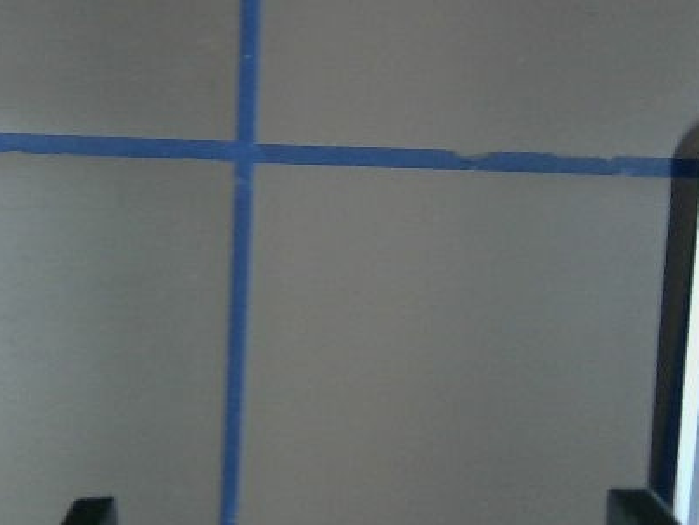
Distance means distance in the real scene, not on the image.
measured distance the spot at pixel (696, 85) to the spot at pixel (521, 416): 0.198 meters
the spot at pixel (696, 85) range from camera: 0.419 meters
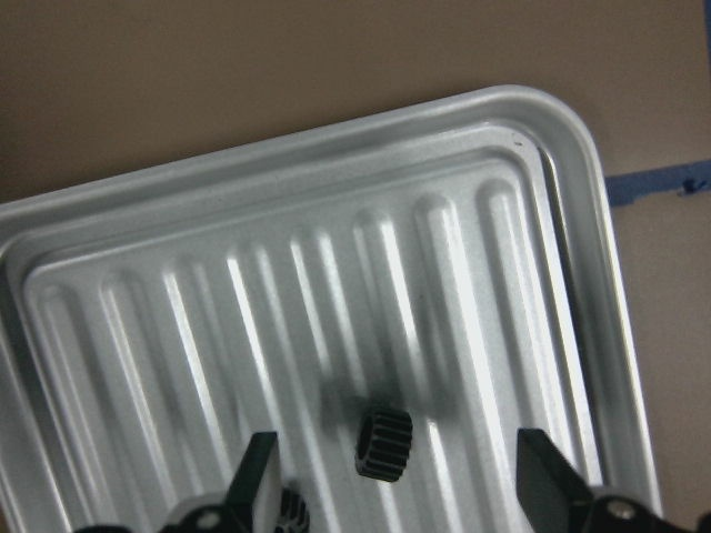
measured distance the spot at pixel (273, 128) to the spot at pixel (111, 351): 0.089 meters
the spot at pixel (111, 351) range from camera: 0.166 meters
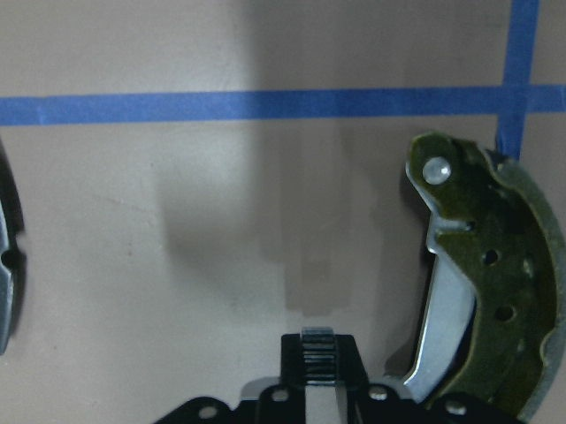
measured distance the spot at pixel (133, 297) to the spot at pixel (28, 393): 0.077 meters
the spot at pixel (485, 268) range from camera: 0.155 meters
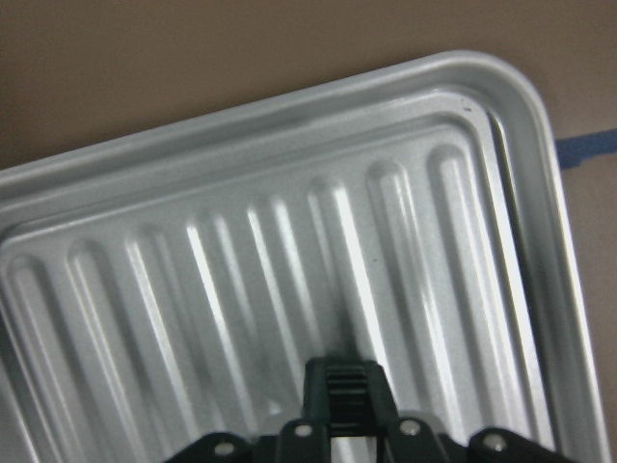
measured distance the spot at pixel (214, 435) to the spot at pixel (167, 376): 0.053 meters
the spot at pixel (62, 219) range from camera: 0.147 meters
